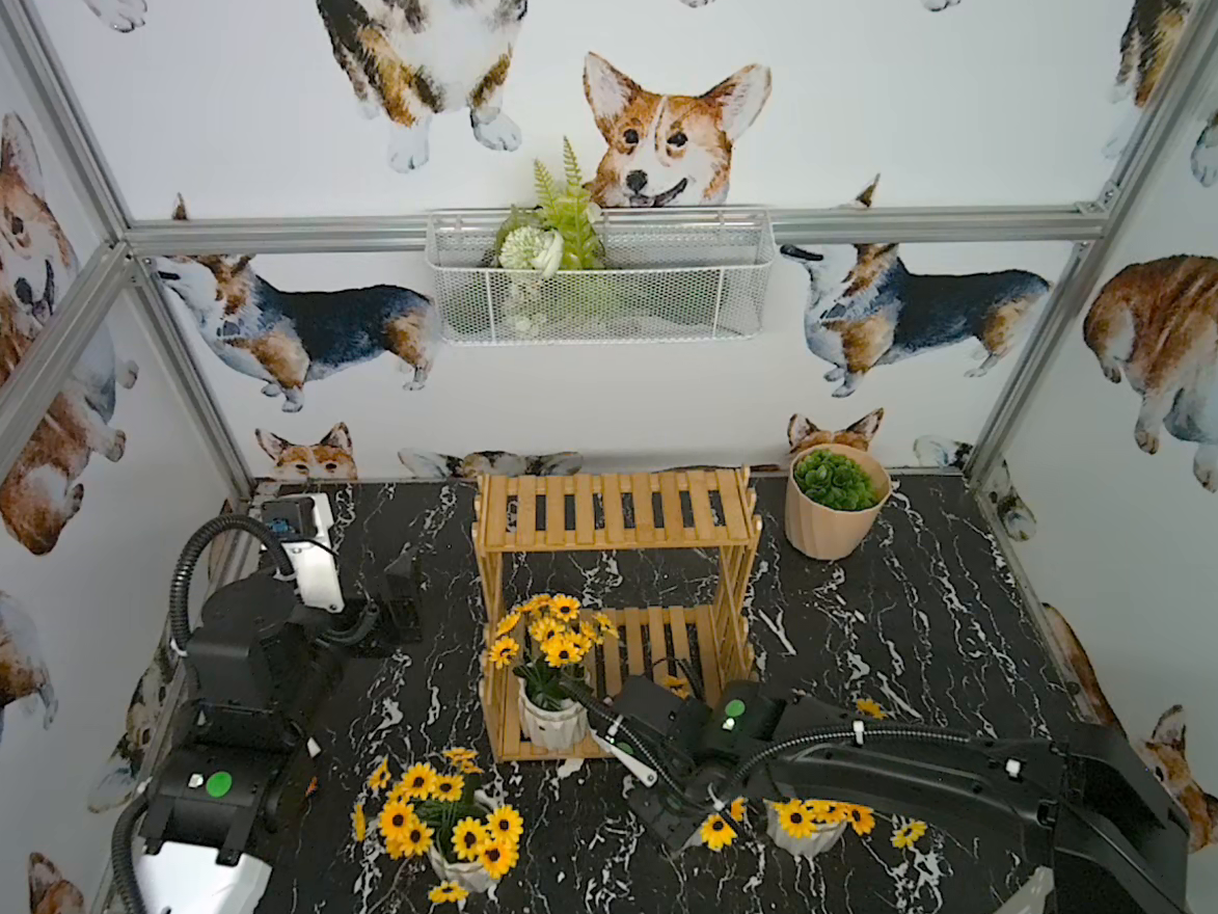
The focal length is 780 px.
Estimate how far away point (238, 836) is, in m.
0.458
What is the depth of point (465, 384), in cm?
114.6
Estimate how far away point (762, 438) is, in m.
1.223
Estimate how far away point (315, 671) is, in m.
0.562
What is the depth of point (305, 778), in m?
0.521
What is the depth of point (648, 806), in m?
0.722
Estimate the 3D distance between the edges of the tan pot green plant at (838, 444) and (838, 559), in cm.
16.7
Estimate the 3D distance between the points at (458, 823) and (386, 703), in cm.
28.0
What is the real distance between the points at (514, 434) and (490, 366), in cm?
13.1
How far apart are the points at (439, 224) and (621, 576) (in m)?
0.523
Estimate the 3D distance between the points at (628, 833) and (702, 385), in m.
0.635
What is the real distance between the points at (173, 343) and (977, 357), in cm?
112.1
